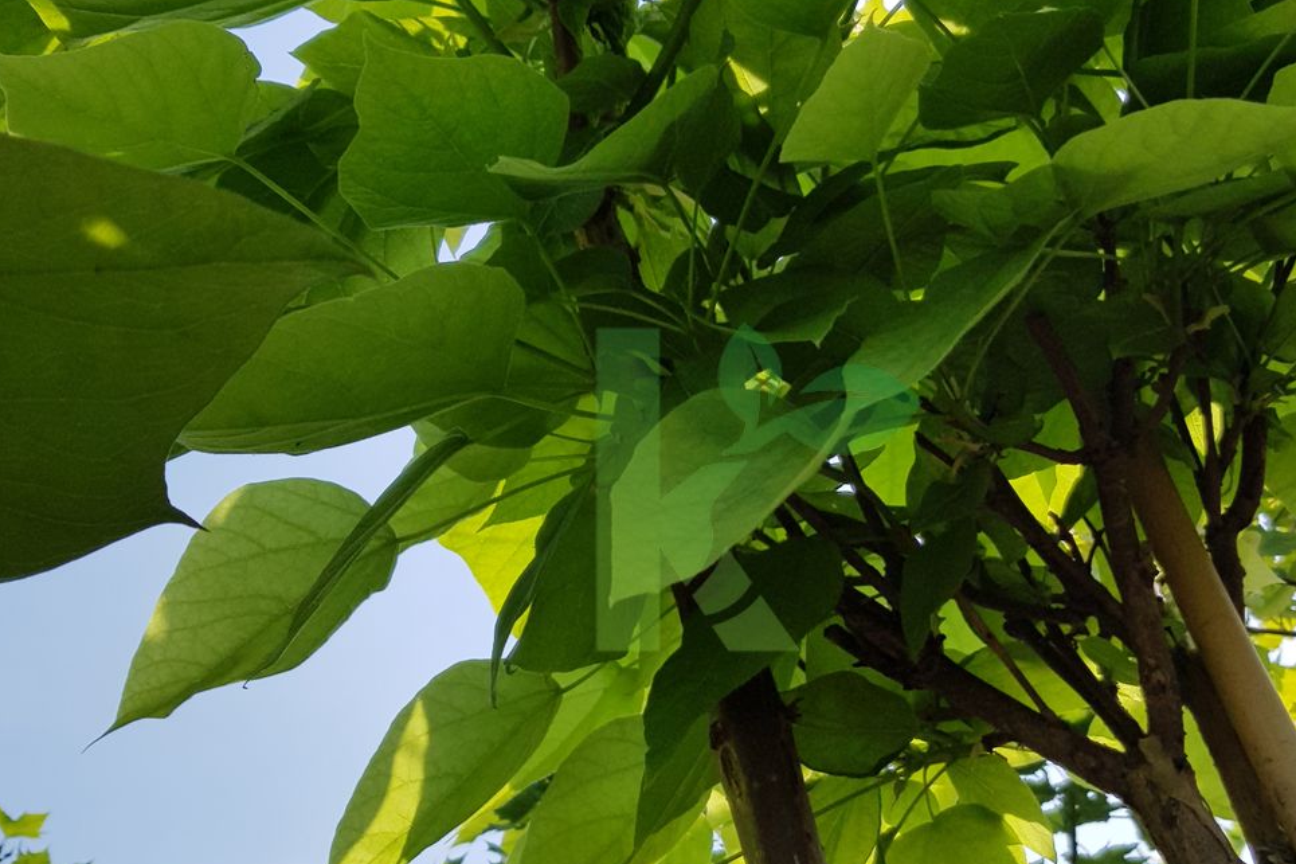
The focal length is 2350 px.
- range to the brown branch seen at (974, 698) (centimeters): 113.1
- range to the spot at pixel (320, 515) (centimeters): 108.7
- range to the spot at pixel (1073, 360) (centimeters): 106.1
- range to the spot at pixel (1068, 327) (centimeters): 104.2
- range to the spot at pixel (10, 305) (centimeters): 73.9
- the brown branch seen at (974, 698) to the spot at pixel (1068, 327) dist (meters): 0.196
